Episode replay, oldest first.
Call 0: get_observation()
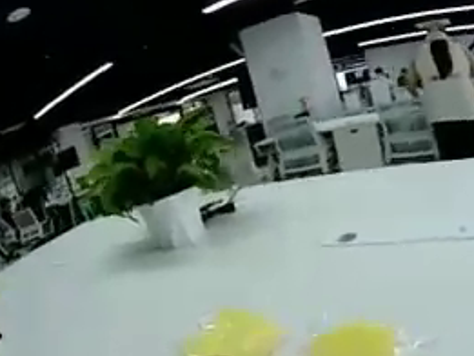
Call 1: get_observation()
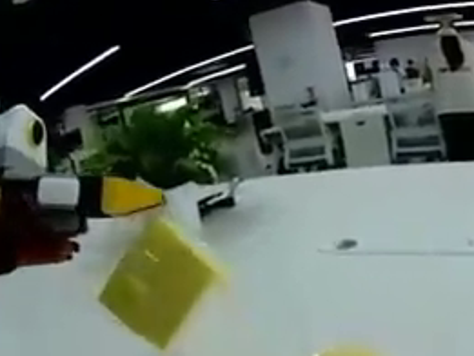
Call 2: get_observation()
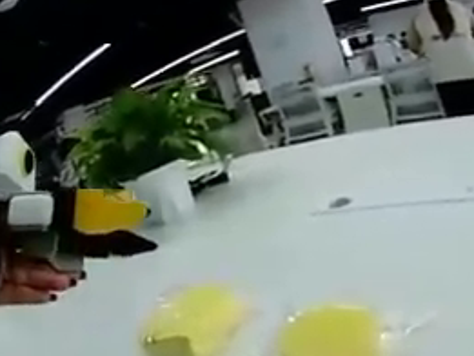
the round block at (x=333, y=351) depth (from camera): 0.24 metres.
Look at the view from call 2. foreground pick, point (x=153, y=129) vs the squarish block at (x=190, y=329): The squarish block at (x=190, y=329).
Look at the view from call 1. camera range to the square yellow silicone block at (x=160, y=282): 0.28 metres.
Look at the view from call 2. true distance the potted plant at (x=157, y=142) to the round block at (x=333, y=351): 0.68 metres.
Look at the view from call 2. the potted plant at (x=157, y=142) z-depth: 0.84 metres.
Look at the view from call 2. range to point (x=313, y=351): 0.25 metres.
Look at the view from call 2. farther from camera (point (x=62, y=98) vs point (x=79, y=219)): Point (x=62, y=98).
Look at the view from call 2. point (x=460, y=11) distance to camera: 2.16 metres.
